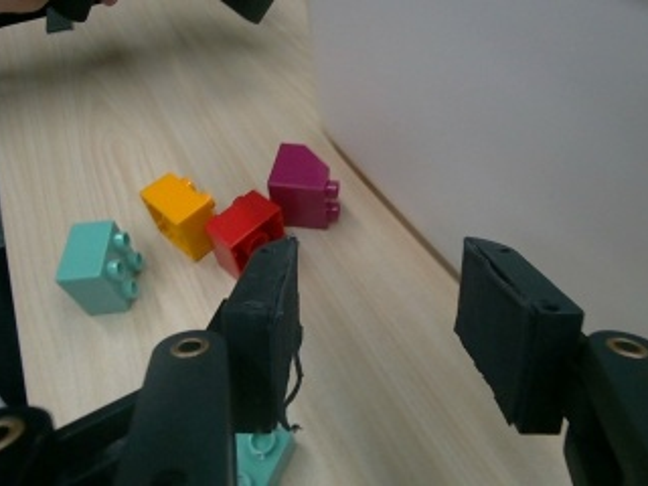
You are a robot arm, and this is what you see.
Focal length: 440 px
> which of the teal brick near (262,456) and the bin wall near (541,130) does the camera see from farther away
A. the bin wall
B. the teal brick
B. the teal brick
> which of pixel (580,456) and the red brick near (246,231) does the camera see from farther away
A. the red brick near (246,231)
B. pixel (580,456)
A. the red brick near (246,231)
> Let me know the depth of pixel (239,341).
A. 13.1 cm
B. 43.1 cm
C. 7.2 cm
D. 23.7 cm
C. 7.2 cm
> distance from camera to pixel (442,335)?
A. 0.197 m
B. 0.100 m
A. 0.197 m
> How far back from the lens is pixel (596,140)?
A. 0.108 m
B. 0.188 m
A. 0.108 m
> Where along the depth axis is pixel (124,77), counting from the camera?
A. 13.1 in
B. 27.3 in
A. 13.1 in
